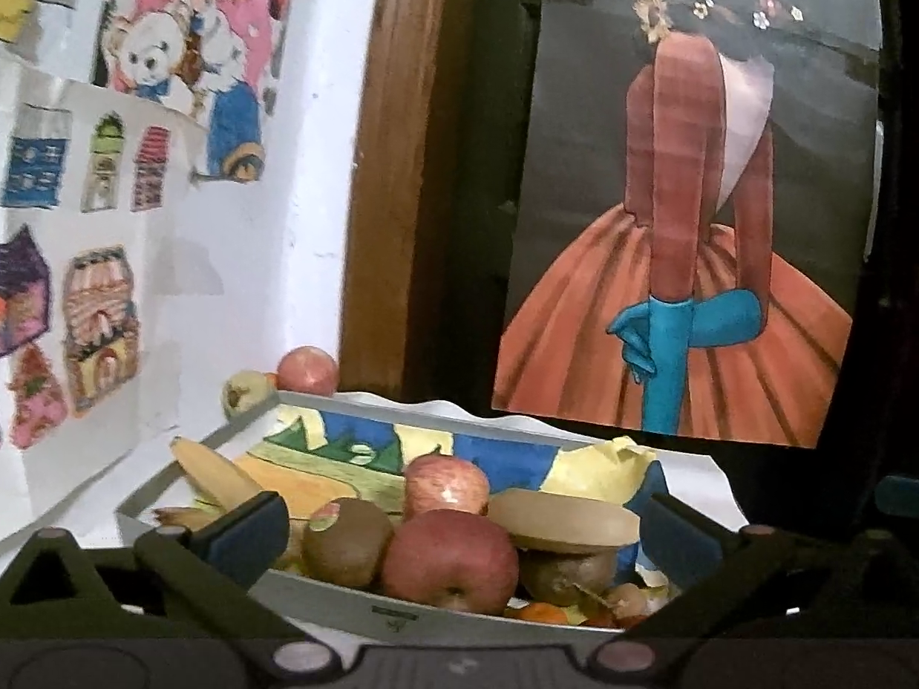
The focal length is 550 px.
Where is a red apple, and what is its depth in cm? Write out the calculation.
Location: (449, 560)
Opposite edges: (388, 546), (518, 574)
Size in the image = sqrt((518 - 388)^2 + (574 - 546)^2) = 133 px
Physical size ≈ 6.7 cm
Distance from the camera = focal length * physical size / size in the image = 550 * 6.7 / 133 = 27.7 cm
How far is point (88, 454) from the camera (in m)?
0.30
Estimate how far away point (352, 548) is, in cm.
28.5
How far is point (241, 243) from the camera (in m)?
0.49
